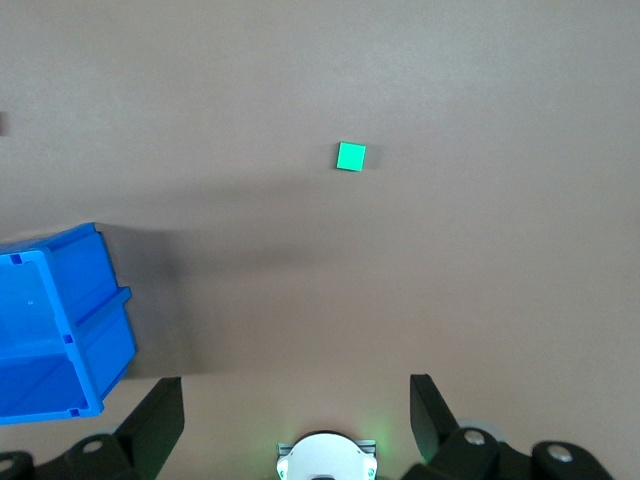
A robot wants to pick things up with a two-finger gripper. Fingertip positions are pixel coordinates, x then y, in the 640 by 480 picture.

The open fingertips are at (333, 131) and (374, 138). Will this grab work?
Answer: No

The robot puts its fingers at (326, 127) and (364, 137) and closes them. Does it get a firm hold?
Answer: No

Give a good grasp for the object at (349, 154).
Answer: [[331, 152], [369, 158]]

